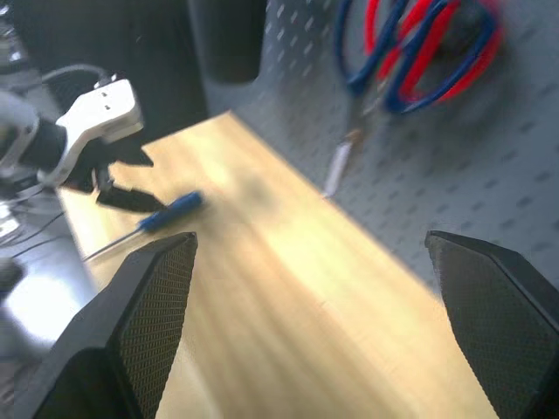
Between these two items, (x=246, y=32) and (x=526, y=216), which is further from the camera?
(x=246, y=32)

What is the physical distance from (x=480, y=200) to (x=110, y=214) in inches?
16.50

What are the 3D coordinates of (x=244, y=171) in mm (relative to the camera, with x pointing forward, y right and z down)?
(497, -44, -56)

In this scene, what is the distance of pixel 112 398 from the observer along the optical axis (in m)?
0.061

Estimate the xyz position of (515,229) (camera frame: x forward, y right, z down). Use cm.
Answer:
(25.0, 17.7, 1.4)

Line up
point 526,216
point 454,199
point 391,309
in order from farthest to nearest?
point 391,309 → point 454,199 → point 526,216

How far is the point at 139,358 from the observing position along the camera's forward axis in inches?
2.56

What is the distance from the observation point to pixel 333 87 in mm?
340

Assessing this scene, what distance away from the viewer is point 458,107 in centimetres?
24.2

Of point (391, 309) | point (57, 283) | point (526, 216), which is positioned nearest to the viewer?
point (526, 216)

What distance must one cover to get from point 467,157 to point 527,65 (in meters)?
0.073

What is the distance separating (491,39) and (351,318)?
0.256 meters

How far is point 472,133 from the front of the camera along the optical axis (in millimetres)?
243

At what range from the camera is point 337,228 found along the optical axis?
417mm

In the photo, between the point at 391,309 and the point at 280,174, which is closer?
the point at 391,309

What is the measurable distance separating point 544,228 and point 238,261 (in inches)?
11.00

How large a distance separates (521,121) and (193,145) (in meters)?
0.441

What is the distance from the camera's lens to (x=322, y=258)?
38.8 centimetres

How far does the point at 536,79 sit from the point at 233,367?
31.3 cm

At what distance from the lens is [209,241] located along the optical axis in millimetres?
412

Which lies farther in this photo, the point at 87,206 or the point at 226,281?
the point at 87,206

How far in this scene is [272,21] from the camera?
14.68 inches

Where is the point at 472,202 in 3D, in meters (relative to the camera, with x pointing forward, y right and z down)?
(0.270, 0.155, -0.006)
